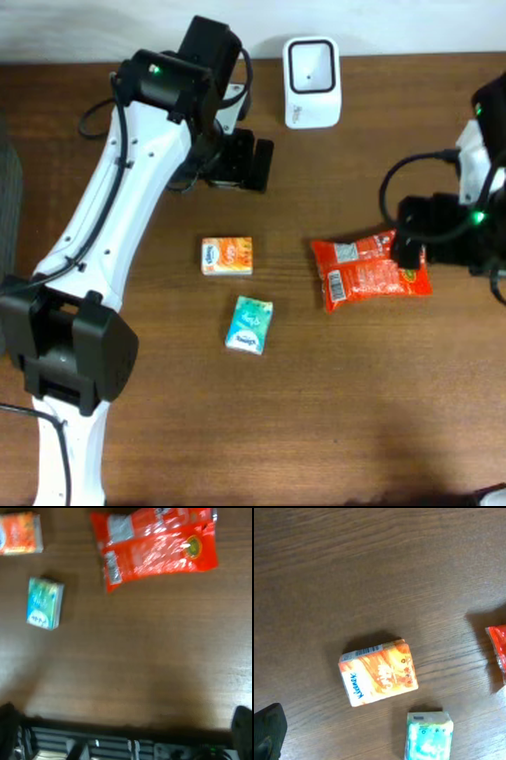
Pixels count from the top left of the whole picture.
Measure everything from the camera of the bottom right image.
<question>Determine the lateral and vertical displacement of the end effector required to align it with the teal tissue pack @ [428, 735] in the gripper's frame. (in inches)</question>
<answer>right 1.4 inches, then down 5.9 inches</answer>
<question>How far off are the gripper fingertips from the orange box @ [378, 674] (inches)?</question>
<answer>~5.8 inches</answer>
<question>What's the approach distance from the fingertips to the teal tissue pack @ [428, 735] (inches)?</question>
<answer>~4.5 inches</answer>
